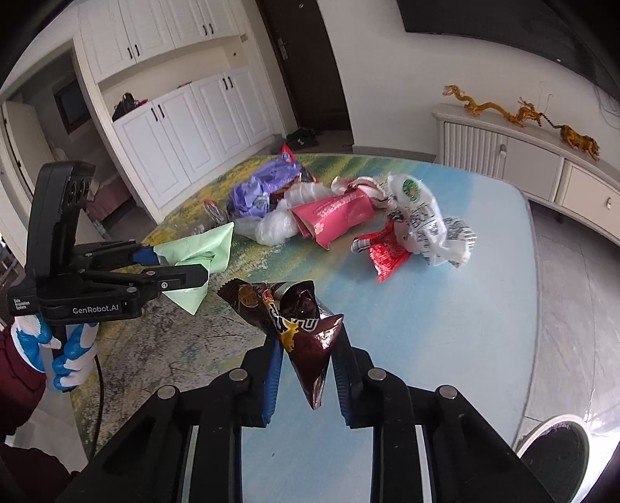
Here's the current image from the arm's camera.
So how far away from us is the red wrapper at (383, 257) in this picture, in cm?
18.8
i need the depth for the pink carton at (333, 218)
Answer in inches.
8.7
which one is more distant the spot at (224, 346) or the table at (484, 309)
spot at (224, 346)
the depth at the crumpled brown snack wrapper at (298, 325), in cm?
10.0
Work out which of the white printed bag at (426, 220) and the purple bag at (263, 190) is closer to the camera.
white printed bag
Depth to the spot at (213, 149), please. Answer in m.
1.794
